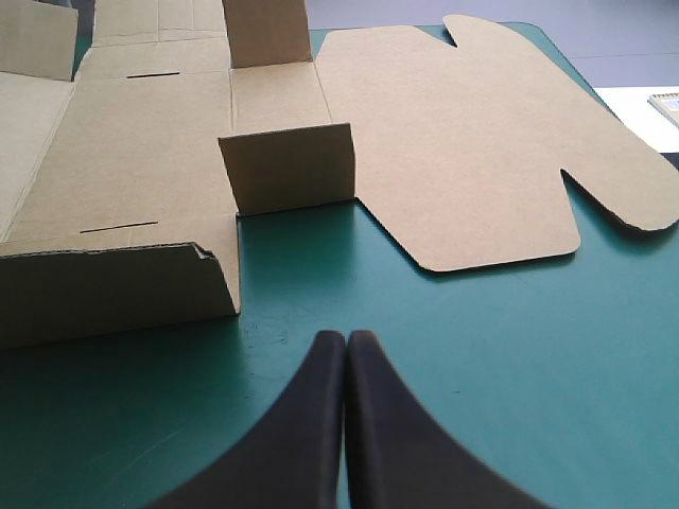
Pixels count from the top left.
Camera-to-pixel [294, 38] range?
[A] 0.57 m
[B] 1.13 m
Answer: A
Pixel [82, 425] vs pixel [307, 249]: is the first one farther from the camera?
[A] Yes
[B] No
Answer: B
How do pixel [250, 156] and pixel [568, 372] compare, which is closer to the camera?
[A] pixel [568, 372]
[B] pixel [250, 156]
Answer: A
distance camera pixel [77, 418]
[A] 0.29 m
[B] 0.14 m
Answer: A
